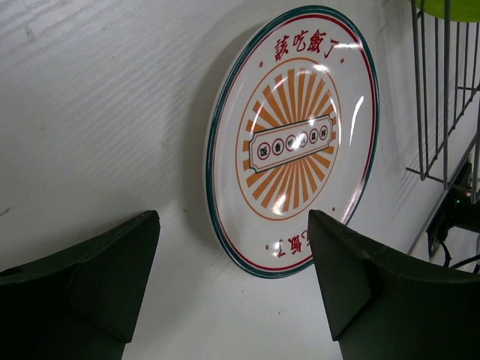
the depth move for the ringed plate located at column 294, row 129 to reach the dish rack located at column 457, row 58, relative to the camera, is farther
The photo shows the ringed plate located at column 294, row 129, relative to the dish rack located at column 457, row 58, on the left.
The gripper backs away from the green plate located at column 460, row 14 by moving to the left.
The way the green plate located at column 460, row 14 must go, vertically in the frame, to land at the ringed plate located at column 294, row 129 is down.
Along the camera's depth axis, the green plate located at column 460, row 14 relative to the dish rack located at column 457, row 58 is closer.
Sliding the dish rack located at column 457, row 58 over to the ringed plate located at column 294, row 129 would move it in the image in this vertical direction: down.
